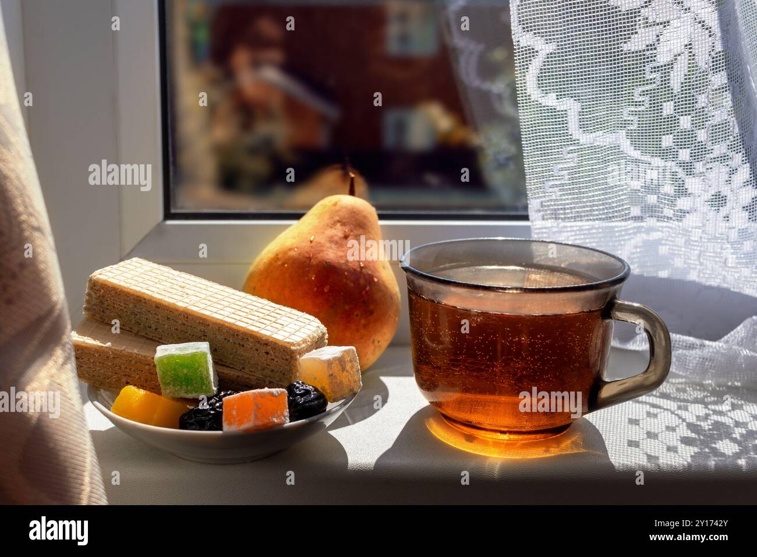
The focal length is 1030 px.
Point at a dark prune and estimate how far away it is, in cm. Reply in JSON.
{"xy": [206, 415], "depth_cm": 40.8}
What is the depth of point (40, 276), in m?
0.35
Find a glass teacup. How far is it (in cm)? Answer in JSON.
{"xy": [522, 333], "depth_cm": 42.0}
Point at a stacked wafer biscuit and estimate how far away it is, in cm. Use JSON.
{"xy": [184, 320], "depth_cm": 45.2}
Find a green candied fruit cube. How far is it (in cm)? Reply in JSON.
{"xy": [186, 370], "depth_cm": 42.0}
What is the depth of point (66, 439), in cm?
34.7
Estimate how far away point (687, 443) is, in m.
0.47
